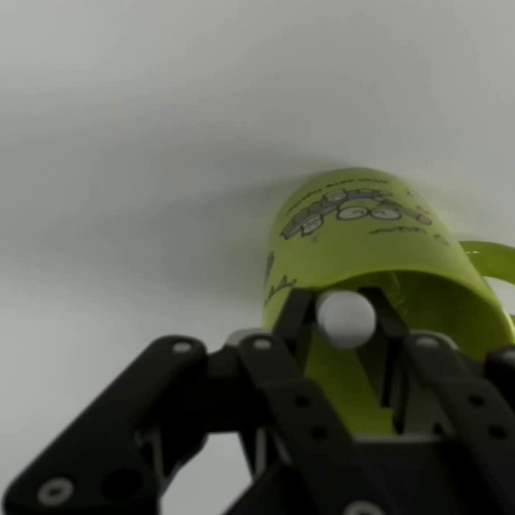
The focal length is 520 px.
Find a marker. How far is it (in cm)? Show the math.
Pixel: (347, 319)
Opposite edges: (316, 320), (376, 320)
Span in pixels = 376 − 316 = 60 px
Real span ≈ 1.6 cm
Depth = focal length × real span / span in pixels = 520 × 1.6 / 60 = 13.9 cm
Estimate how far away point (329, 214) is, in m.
0.200
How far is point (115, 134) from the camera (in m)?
0.241
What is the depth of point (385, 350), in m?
0.132
